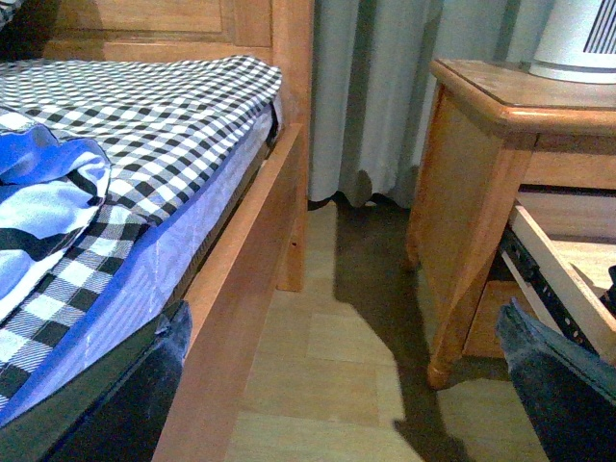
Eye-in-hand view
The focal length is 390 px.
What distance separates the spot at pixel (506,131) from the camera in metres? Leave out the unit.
0.418
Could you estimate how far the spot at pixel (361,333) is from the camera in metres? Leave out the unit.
0.772
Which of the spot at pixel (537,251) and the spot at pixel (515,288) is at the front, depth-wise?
spot at pixel (537,251)
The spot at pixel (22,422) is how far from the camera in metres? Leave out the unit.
0.062
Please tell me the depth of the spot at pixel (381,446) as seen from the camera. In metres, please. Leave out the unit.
0.580
